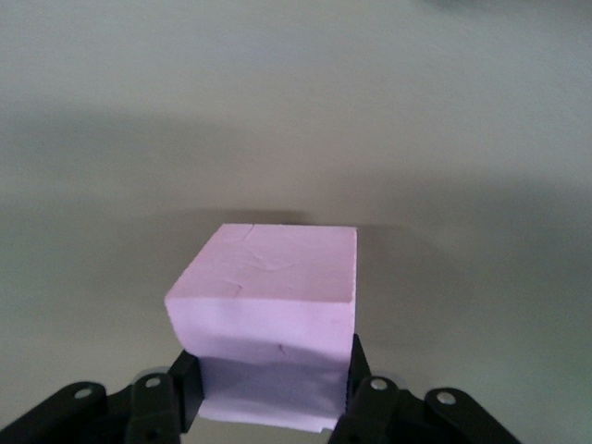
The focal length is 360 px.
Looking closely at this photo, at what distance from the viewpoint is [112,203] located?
0.211 m

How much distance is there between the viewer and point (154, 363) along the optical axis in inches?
10.25

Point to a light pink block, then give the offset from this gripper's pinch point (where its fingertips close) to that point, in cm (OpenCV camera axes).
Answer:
(267, 311), offset (0.0, -3.5, -5.1)

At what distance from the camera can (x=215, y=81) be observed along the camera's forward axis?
183mm

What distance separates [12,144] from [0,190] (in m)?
0.031

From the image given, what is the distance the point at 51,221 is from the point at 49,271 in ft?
0.122

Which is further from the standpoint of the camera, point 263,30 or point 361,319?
point 361,319

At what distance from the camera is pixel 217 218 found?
8.40 inches

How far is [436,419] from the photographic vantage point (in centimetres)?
10.1

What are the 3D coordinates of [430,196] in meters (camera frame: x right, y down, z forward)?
(0.075, -0.017, 0.205)

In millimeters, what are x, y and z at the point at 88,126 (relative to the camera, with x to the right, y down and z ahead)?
(-115, -54, 194)

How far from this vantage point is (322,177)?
20.2cm

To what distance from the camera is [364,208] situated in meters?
0.209

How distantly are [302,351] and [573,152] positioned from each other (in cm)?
18.4

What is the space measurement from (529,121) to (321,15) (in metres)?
0.121

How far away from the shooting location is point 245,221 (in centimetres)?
21.4

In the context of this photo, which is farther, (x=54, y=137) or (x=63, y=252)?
(x=63, y=252)

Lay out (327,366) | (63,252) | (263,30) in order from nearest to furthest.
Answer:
(327,366) → (263,30) → (63,252)
